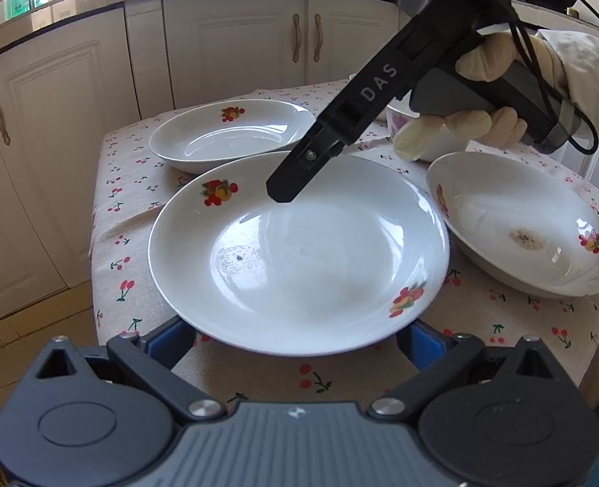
Tell me the distance from the viewpoint to point 303,93. Roughly is fine. Tell me briefly. Depth: 519 mm.
Distance of point 403,437 from the lens? Roughly is fine. Answer in a sentence. The camera is 49 mm from point 403,437.
From the camera, how far is point 291,211? Roughly is fine. Answer in a sentence. I'd say 225 mm.
